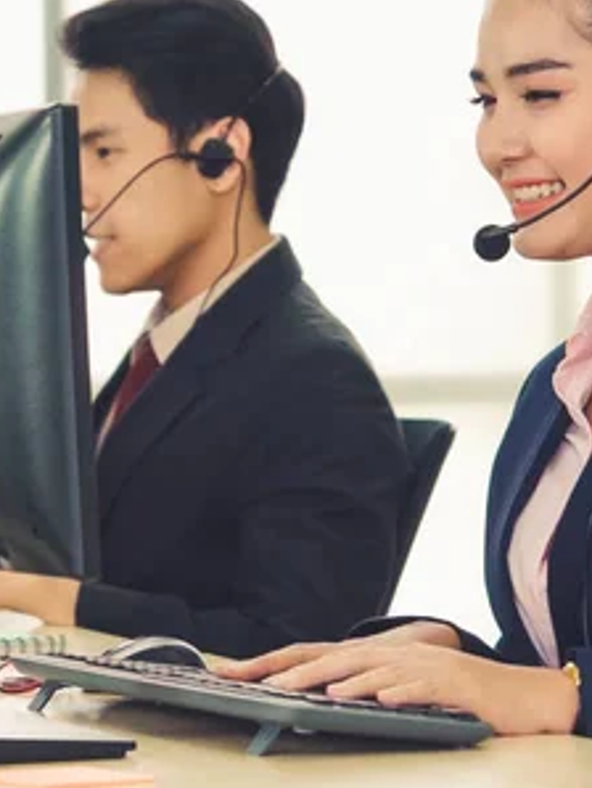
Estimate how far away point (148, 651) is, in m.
1.87
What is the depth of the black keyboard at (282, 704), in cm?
158.5
